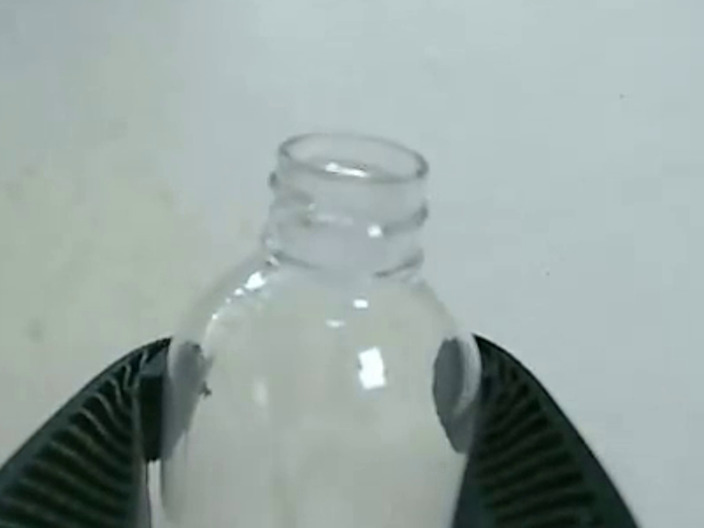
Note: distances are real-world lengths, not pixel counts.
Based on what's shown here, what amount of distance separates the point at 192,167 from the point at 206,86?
0.046m

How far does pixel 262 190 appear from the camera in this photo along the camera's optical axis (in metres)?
0.285

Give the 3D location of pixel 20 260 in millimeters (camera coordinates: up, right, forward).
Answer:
(1, -111, 260)

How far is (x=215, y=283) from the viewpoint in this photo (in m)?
0.258

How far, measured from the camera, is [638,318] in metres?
0.252

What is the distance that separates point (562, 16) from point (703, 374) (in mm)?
185

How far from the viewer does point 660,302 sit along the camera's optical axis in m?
0.257

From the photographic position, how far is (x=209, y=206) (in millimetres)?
279

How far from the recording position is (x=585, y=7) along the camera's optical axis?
362mm

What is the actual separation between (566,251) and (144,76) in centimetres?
18.1

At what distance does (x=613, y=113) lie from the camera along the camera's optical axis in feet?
1.038

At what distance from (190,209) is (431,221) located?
3.34 inches

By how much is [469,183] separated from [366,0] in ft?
0.394

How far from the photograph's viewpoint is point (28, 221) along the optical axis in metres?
0.270

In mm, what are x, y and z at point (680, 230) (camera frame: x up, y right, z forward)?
(12, 112, 277)

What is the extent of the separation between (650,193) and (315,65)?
0.141 m

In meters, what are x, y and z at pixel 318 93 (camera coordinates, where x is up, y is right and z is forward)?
(0.069, -0.014, 0.319)

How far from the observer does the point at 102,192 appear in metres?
0.281

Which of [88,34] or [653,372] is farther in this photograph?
[88,34]

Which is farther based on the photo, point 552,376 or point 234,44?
point 234,44

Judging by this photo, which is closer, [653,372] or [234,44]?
[653,372]
